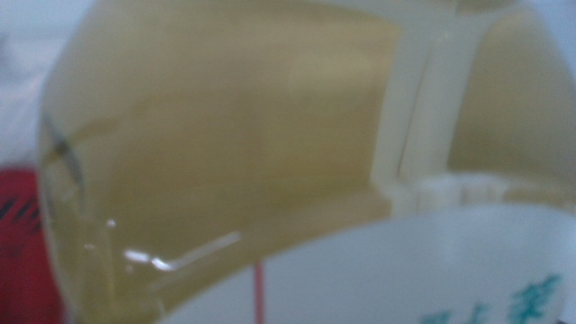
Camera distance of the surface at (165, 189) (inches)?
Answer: It's 7.1 inches away.
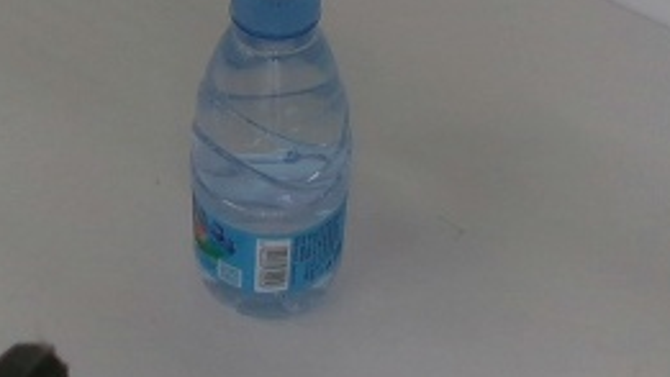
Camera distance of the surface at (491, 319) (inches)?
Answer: It's 20.5 inches away.
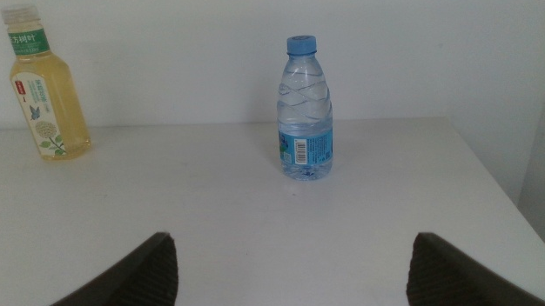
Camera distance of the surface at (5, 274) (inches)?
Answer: It's 14.4 inches away.
